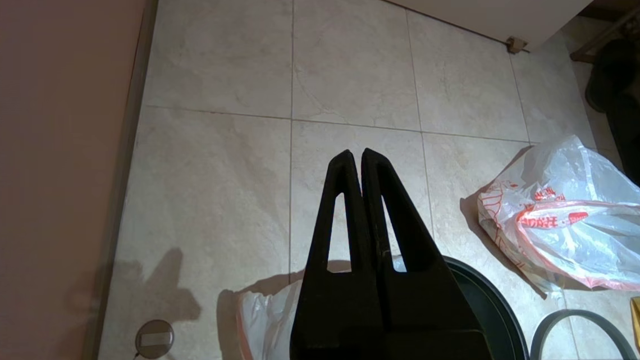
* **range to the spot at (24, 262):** 400 millimetres.
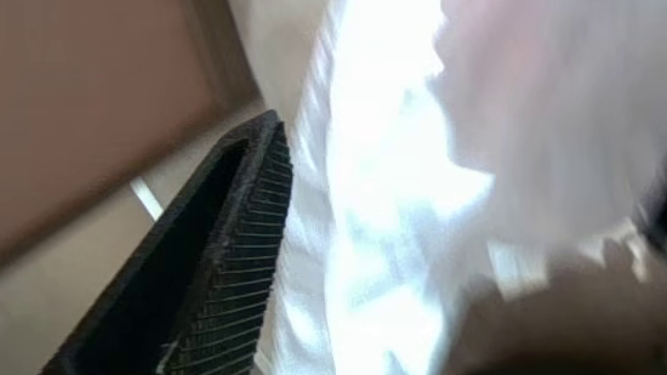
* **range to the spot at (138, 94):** 743 millimetres.
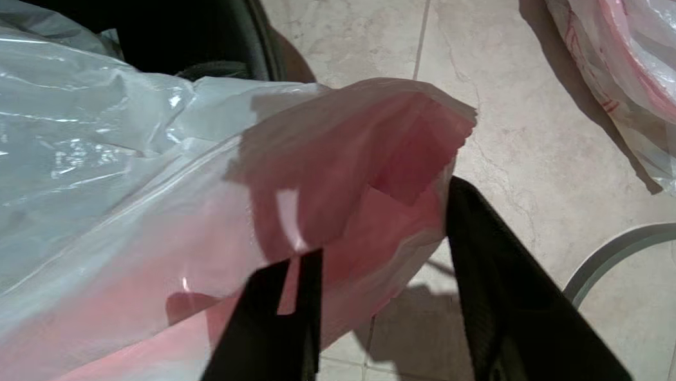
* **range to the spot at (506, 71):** 402 millimetres.
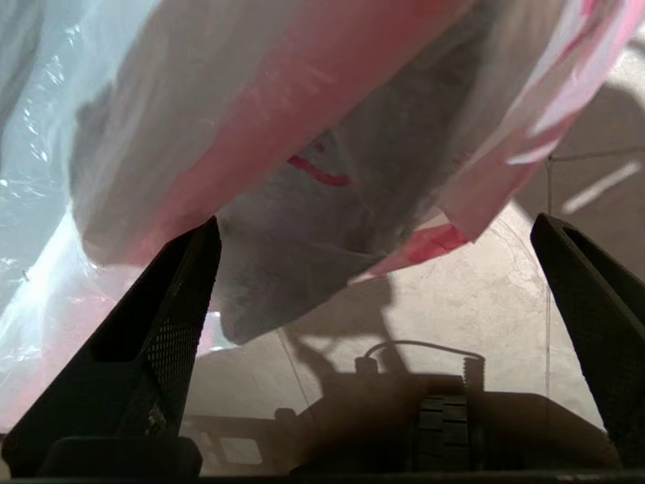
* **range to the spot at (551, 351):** 455 millimetres.
